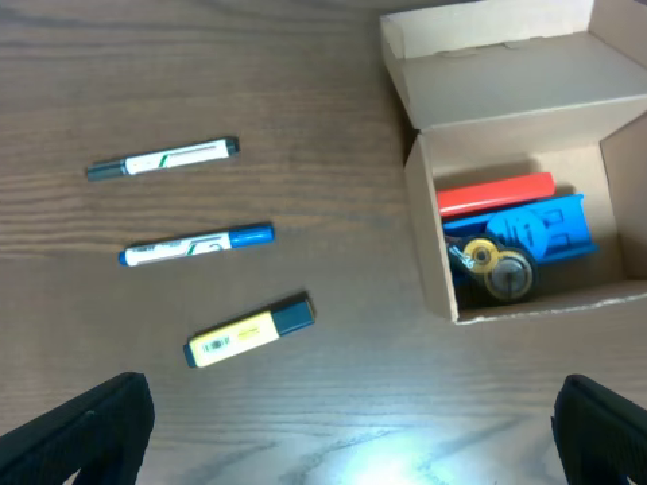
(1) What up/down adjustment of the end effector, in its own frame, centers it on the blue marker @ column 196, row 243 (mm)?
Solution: down by 98 millimetres
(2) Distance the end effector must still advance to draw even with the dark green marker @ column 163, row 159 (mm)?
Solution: about 318 millimetres
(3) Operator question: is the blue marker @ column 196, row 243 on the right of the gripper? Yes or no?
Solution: no
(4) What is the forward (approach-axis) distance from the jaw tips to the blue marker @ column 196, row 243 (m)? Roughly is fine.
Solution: about 0.28 metres
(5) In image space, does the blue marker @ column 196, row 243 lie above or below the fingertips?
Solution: above
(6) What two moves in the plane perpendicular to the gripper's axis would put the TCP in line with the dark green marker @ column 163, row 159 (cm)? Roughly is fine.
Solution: left by 17 centimetres, down by 3 centimetres
